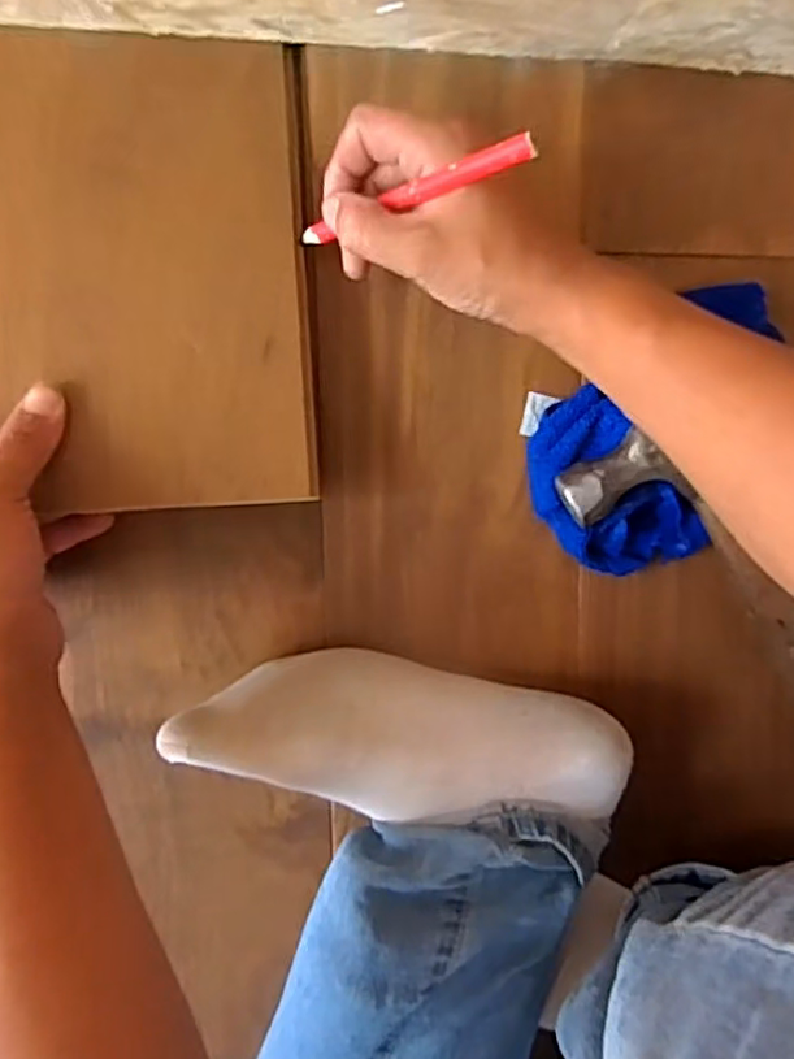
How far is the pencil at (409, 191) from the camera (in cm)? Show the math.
Edges: (301, 240), (534, 143)
Actual span across the view: about 11.9 cm
Span in the image = sqrt((534 - 301)^2 + (240 - 143)^2) = 252 px
Focal length: about 810 px
Depth = focal length * actual span / span in the image = 810 * 11.9 / 252 = 38.2 cm
